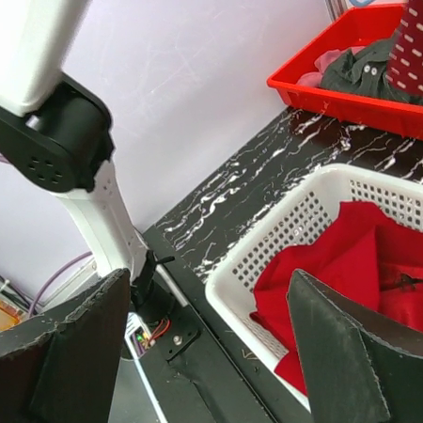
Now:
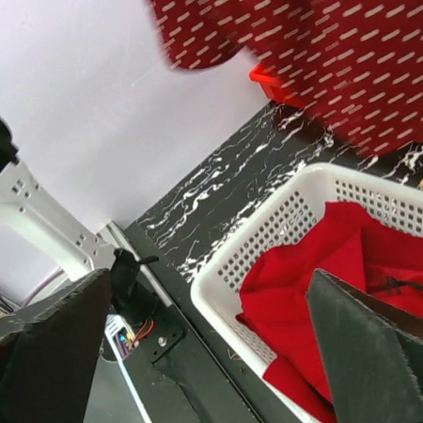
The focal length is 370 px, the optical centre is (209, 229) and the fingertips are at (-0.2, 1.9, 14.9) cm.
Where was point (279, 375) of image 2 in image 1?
[291, 370]
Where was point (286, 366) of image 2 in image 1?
[298, 360]
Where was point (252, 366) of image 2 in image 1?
[266, 363]
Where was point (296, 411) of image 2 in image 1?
[307, 404]
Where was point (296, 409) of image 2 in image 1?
[307, 402]
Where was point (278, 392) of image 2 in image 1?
[290, 386]
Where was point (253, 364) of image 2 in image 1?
[267, 360]
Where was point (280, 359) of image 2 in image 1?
[291, 354]
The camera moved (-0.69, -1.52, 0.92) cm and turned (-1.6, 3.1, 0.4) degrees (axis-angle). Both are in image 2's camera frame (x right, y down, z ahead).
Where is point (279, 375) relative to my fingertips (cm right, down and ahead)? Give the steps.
Same point in image 1: (291, 370)
Lens distortion: small
Corrected for the turn = (291, 370) rotated by (1.6, -3.1, -0.4) degrees = (270, 356)
Shift in y = 356 - 375 = -19 px
Pixels from centre = 356 - 229 = 127 px
Depth = (focal length * move down - pixels from centre * move ahead) / shift = (370 * (-1.52) - 127 * 0.92) / (-19) = (-562.4 - 116.84) / (-19) = -679.24 / (-19) = 35.7 cm
Right of the camera = (x - centre x) * depth / focal length = (279 - 209) * 35.7 / 370 = 6.8 cm
Down from the camera = (y - centre y) * depth / focal length = (375 - 229) * 35.7 / 370 = 14.1 cm
From the fingertips = (right, down, depth) - fingertips = (6.8, 14.1, 35.7) - (-0.2, 1.9, 14.9) = (7.0, 12.2, 20.8) cm
Would closing now pinch that exact spot? no
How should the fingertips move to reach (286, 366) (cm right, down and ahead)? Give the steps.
Same point in image 1: (298, 360)
Lens distortion: small
Corrected for the turn = (298, 360) rotated by (1.6, -3.1, -0.4) degrees = (277, 347)
Shift in y = 347 - 366 = -19 px
Pixels from centre = 347 - 229 = 118 px
Depth = (focal length * move down - pixels from centre * move ahead) / shift = (370 * (-1.52) - 118 * 0.92) / (-19) = (-562.4 - 108.56) / (-19) = -670.96 / (-19) = 35.3 cm
Right of the camera = (x - centre x) * depth / focal length = (286 - 209) * 35.3 / 370 = 7.3 cm
Down from the camera = (y - centre y) * depth / focal length = (366 - 229) * 35.3 / 370 = 13.1 cm
From the fingertips = (right, down, depth) - fingertips = (7.3, 13.1, 35.3) - (-0.2, 1.9, 14.9) = (7.5, 11.2, 20.4) cm
Would closing now pinch that exact spot? no
